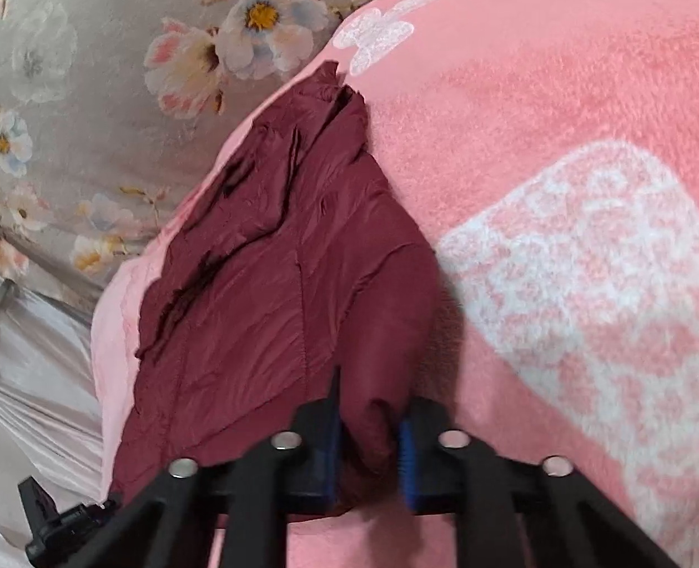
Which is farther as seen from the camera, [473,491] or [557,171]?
[557,171]

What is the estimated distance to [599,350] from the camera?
0.271ft

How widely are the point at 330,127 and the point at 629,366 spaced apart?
0.272m

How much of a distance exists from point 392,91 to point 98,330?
881mm

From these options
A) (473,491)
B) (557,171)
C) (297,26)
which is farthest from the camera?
(297,26)

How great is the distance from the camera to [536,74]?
15.0 centimetres

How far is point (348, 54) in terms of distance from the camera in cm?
44.3

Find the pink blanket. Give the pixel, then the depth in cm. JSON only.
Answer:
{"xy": [593, 204], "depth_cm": 10.2}

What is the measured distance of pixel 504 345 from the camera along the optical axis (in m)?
0.110

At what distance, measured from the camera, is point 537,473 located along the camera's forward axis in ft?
0.206

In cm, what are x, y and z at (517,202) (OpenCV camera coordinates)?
(7.0, -3.4, 12.9)

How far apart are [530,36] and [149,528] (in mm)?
310

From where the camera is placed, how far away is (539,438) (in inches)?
3.34

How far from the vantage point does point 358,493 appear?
107 millimetres

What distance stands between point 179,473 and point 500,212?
146 mm

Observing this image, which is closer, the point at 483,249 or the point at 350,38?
the point at 483,249

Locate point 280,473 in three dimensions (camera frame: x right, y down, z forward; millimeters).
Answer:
(-16, 43, 69)

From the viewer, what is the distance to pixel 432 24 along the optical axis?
29.3 cm
